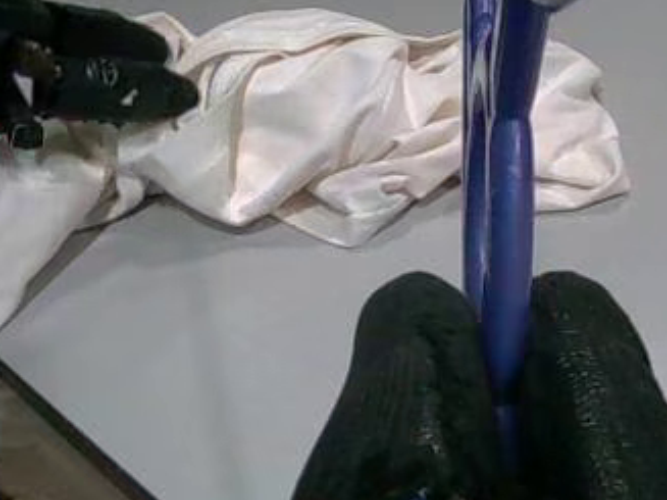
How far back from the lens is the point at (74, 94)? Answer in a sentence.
From where the picture was taken, the point at (74, 94) is about 35.5 centimeters away.

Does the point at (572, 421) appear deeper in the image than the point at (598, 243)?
No

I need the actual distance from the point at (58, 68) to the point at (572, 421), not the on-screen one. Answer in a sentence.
As the crow flies, the point at (58, 68) to the point at (572, 421) is 32.3 centimeters.

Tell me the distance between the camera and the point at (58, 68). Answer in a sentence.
The depth of the point at (58, 68) is 34.7 centimeters.

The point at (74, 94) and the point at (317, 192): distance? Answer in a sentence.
distance from the point at (74, 94) to the point at (317, 192) is roughly 10.8 centimeters

